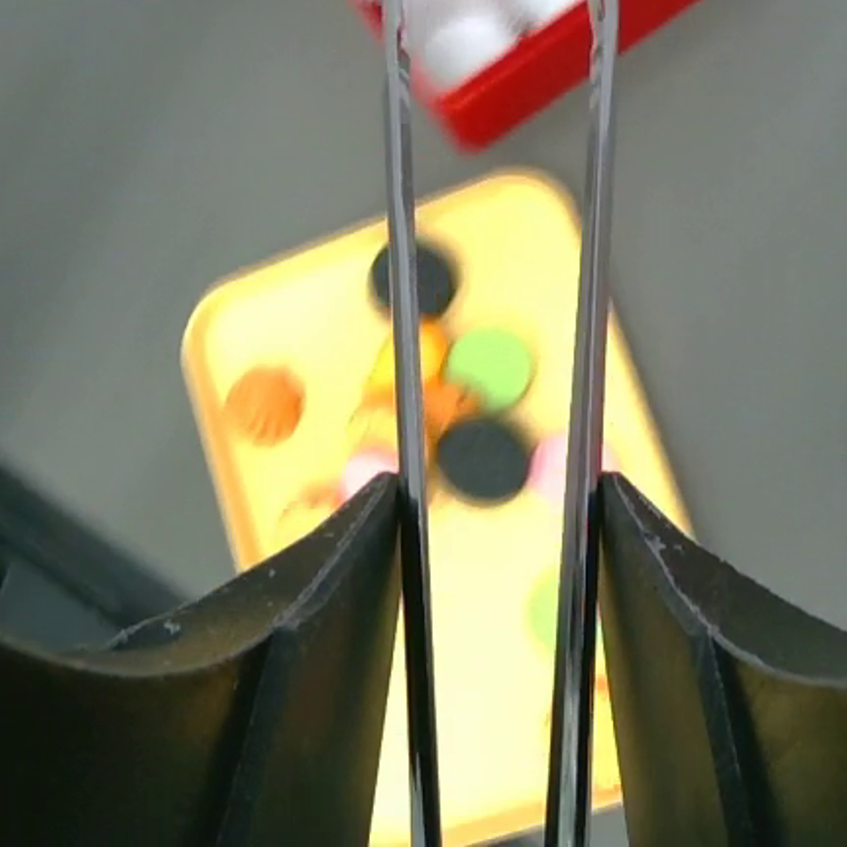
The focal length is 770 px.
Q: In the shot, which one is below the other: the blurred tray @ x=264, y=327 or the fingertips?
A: the fingertips
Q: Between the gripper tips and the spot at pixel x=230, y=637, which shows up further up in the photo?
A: the gripper tips
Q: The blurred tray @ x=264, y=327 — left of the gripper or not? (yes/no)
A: yes
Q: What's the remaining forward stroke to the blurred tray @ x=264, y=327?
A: about 21.4 centimetres
